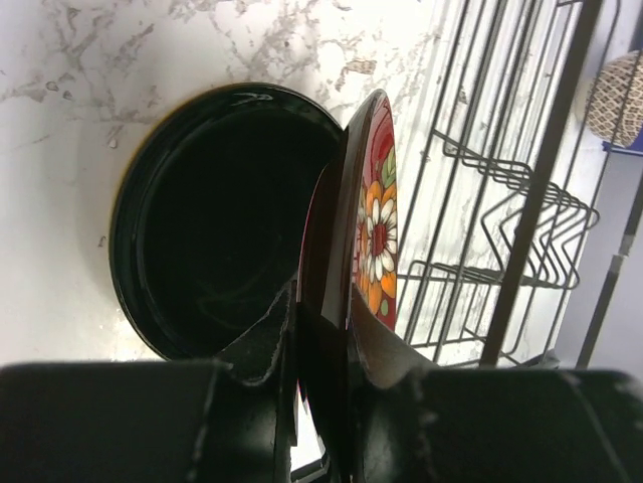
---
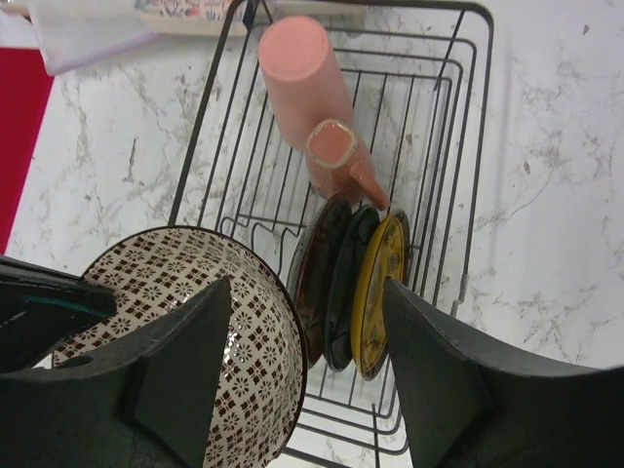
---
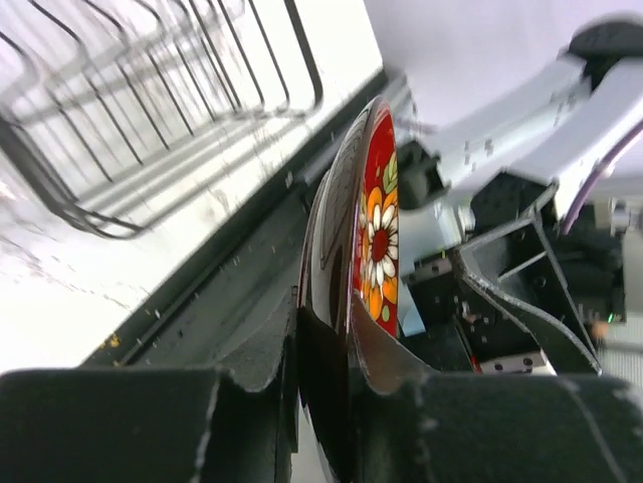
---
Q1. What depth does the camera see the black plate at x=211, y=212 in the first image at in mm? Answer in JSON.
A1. {"result_mm": 195}

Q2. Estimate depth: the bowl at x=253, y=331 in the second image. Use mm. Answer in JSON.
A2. {"result_mm": 195}

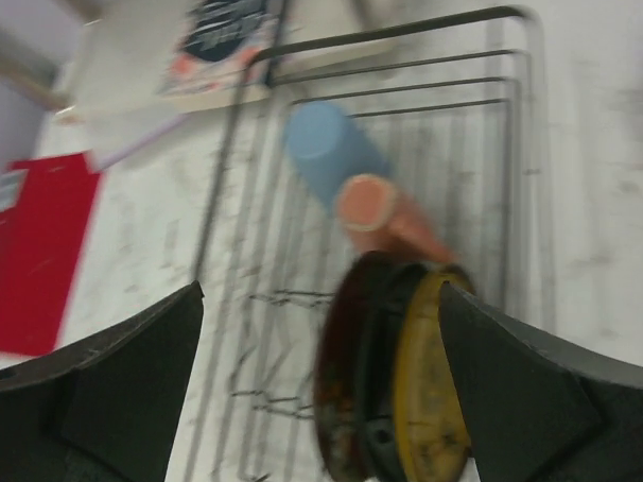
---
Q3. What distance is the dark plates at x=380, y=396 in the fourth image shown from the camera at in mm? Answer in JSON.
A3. {"result_mm": 232}

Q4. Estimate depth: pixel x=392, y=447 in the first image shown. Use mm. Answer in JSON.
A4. {"result_mm": 49}

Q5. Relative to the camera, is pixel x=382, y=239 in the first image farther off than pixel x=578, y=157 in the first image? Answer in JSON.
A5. {"result": false}

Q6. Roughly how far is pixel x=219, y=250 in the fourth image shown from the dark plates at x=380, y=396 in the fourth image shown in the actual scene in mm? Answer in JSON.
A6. {"result_mm": 297}

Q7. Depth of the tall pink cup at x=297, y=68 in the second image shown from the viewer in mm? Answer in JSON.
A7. {"result_mm": 308}

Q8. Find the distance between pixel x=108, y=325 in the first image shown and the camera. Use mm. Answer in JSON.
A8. {"result_mm": 184}

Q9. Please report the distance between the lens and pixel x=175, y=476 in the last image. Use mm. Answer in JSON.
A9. {"result_mm": 413}

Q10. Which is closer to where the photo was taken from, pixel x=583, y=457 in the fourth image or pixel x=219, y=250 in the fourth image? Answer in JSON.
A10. {"result": "pixel x=583, y=457 in the fourth image"}

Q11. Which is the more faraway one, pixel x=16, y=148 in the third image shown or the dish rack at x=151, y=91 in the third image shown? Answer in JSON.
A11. {"result": "dish rack at x=151, y=91 in the third image shown"}

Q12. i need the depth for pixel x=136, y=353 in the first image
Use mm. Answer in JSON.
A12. {"result_mm": 196}

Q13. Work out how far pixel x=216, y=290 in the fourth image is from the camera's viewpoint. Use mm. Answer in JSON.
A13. {"result_mm": 461}

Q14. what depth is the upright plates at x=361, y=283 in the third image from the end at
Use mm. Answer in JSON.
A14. {"result_mm": 274}

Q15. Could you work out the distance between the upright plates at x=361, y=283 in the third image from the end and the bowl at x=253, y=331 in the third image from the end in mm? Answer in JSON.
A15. {"result_mm": 104}

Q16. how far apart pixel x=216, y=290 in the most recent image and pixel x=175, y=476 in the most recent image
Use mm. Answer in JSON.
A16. {"result_mm": 189}

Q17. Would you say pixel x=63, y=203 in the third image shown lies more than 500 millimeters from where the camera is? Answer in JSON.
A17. {"result": false}

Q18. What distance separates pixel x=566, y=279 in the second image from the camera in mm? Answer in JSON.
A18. {"result_mm": 381}

